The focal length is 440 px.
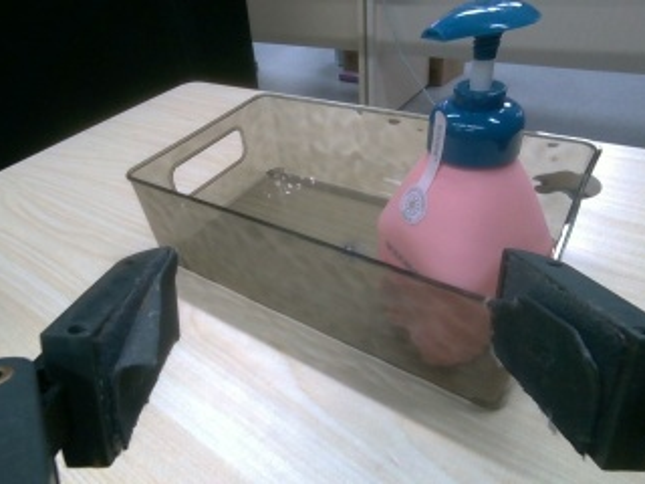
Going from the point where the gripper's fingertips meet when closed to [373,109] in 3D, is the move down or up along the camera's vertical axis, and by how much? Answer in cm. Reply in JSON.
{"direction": "up", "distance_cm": 10.8}

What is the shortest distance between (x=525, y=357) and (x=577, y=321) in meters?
0.02

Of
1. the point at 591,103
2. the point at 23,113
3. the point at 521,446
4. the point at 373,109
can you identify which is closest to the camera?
the point at 521,446

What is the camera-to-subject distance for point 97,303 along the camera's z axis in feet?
0.23

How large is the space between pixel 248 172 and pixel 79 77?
2.997 feet

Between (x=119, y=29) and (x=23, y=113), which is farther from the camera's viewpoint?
(x=119, y=29)

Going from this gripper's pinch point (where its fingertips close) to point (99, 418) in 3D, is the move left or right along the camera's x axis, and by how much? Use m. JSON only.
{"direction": "left", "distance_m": 0.035}

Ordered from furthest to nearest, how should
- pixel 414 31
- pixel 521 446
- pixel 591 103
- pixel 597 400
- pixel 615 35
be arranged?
pixel 591 103
pixel 414 31
pixel 615 35
pixel 521 446
pixel 597 400

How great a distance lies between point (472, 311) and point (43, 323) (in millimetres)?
282

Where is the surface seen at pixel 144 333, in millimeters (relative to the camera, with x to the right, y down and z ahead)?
(-32, 17, 78)

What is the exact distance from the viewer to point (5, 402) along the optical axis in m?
0.05

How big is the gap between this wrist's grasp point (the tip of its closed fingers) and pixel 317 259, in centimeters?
11.1

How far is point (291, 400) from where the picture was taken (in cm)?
23.7

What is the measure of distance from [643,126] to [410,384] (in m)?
1.96

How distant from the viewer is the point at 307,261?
229mm

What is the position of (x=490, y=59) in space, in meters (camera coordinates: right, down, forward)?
(0.063, -0.069, 0.168)

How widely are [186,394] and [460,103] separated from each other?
205 millimetres

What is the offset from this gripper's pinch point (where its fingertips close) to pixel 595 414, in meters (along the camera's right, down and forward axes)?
(0.042, 0.021, -0.041)

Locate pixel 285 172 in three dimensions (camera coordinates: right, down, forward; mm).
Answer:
(-36, -67, 420)

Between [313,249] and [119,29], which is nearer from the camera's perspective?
[313,249]

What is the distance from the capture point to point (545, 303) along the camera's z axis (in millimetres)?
85

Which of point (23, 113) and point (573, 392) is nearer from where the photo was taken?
point (573, 392)

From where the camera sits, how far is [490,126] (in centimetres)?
17.5

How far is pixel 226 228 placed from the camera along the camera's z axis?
254mm

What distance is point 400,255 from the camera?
215mm

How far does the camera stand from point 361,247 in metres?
0.33

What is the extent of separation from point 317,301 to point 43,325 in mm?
199
